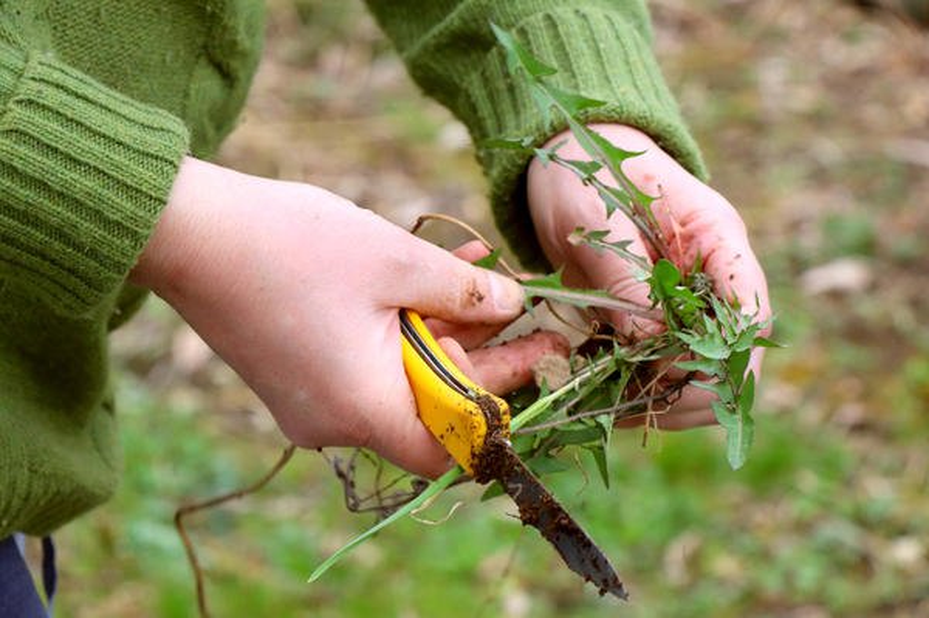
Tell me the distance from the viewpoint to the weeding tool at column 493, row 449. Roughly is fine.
778 mm
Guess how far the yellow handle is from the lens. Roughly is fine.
777 mm
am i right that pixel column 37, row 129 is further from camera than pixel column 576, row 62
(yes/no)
no
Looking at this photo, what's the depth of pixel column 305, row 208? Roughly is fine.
775 mm
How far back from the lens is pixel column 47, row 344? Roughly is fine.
847 mm
